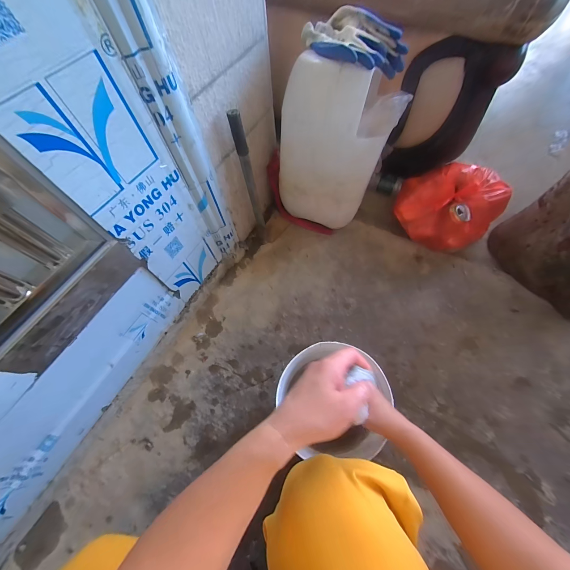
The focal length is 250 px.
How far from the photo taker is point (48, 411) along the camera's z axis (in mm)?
484

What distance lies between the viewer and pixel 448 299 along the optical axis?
770 mm

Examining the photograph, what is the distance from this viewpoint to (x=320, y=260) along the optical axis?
0.82 metres

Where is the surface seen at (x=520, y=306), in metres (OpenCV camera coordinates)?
(0.669, 0.060, 0.723)

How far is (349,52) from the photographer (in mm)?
492

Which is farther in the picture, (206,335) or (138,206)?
(206,335)

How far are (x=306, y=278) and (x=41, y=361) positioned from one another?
62.0 centimetres

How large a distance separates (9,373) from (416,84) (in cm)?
110.2

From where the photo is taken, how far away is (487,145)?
3.517ft

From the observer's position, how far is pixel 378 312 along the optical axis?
2.409ft

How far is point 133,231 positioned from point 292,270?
0.47 metres

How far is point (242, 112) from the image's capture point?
1.995ft

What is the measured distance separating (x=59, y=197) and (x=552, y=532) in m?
1.05

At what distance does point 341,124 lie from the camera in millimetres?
568

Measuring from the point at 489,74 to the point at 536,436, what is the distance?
886mm

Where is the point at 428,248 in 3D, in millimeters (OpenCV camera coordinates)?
(456, -114, 808)

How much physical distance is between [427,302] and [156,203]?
0.74 metres

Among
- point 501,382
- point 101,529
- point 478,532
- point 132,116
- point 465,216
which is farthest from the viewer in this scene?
point 465,216

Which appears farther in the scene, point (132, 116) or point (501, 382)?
point (501, 382)

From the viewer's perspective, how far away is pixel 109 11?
30.6 centimetres

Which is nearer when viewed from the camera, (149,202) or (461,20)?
(149,202)

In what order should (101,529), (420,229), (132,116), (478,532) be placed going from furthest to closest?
(420,229), (101,529), (132,116), (478,532)

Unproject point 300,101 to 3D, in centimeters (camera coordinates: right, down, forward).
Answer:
(3.5, -42.0, 58.3)
